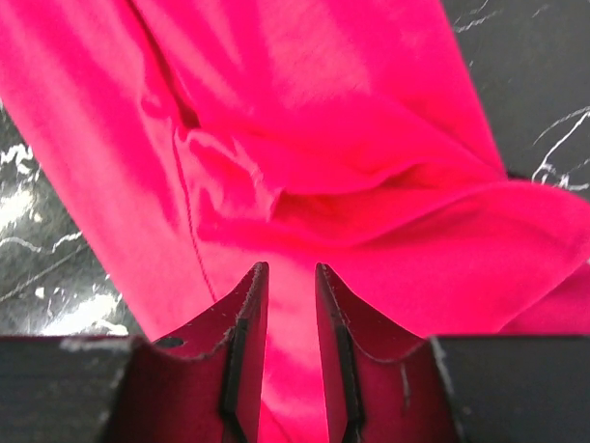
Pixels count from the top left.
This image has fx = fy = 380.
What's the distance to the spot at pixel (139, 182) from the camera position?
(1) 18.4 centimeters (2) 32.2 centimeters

1

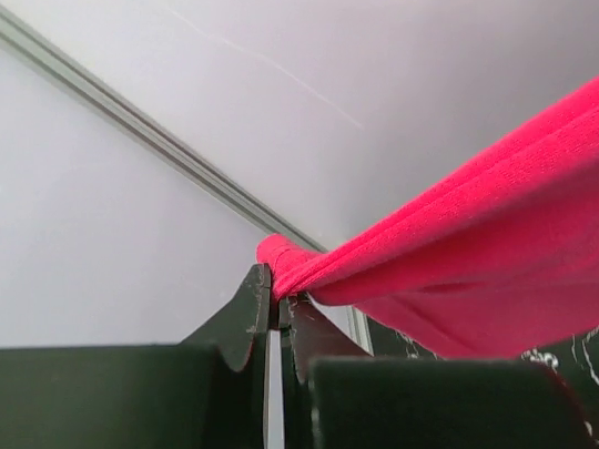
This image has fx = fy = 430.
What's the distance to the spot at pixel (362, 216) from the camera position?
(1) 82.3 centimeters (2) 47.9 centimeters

1

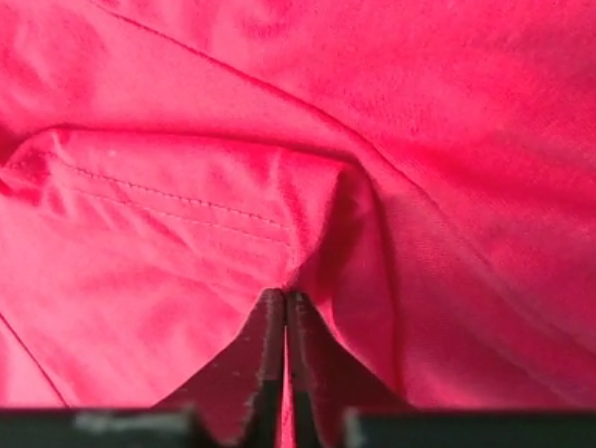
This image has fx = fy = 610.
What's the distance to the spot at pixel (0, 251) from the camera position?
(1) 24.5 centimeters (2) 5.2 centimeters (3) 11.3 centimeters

1

